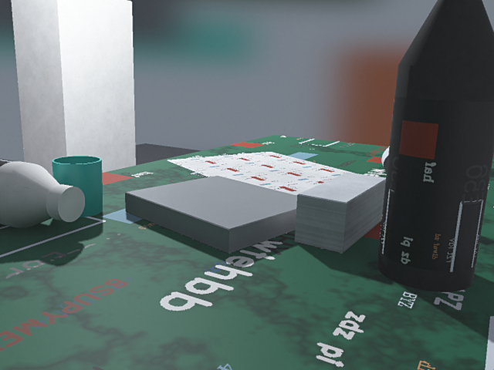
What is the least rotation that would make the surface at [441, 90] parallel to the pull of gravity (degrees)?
Approx. 0 degrees.
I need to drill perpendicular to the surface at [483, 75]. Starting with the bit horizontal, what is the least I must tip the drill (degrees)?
Approx. 0 degrees.
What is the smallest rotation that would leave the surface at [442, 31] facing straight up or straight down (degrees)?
Approx. 64 degrees.
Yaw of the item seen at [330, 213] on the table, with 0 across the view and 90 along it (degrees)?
Approx. 58 degrees.
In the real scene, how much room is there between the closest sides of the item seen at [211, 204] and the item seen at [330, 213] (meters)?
Approx. 0.005 metres.
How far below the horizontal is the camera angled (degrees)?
Approx. 14 degrees.
